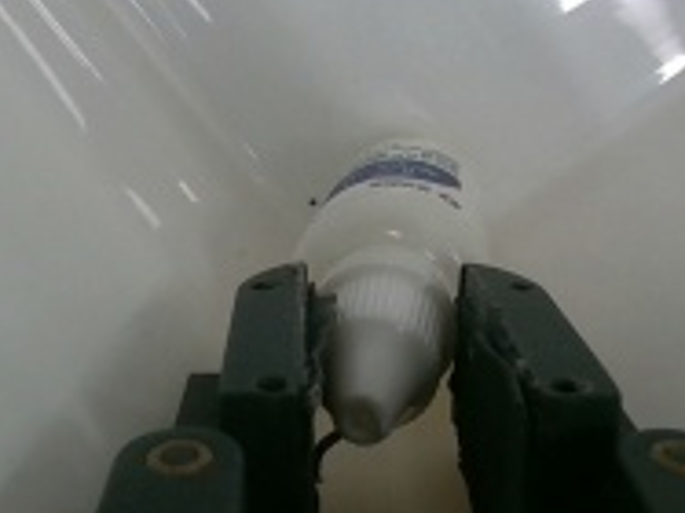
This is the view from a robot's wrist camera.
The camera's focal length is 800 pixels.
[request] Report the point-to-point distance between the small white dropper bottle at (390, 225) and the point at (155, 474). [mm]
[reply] 63 millimetres.
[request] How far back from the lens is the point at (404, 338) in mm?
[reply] 96 millimetres.
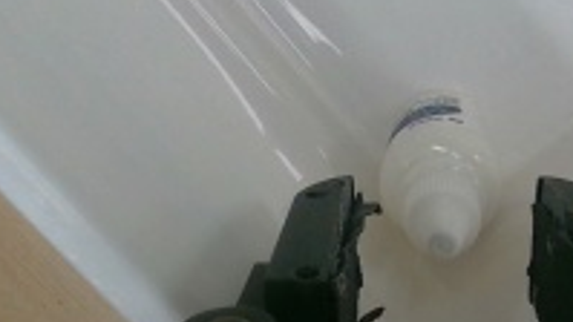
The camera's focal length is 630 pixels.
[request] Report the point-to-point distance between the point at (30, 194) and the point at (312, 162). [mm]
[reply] 127 millimetres.
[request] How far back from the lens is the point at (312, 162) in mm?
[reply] 209 millimetres.
